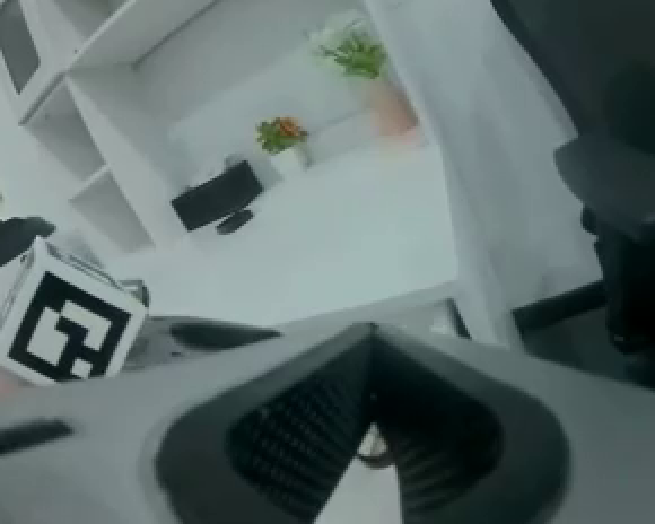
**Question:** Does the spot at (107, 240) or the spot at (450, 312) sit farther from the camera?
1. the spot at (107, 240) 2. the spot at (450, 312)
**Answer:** 1

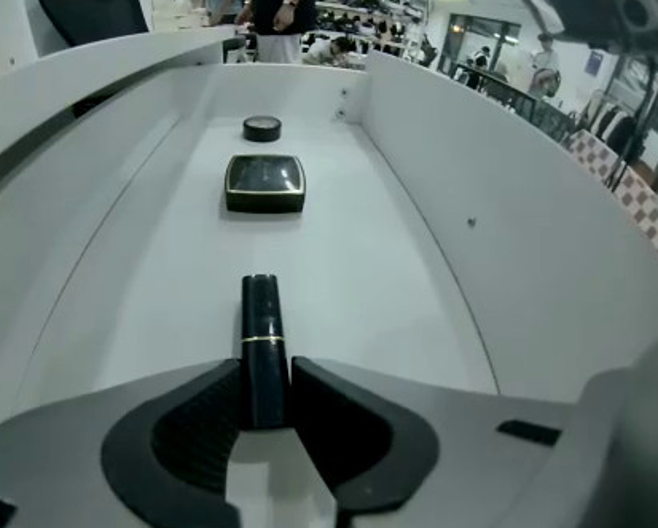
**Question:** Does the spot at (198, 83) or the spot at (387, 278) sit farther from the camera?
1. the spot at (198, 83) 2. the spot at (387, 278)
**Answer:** 1

